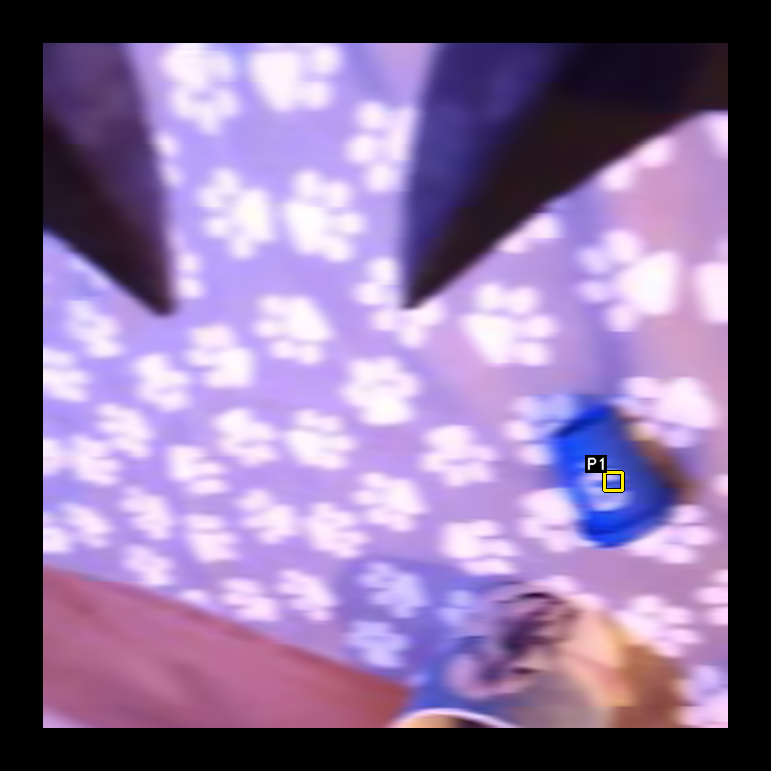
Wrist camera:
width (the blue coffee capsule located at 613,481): 2.9 centimetres.
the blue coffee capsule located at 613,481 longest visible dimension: 4.6 centimetres.
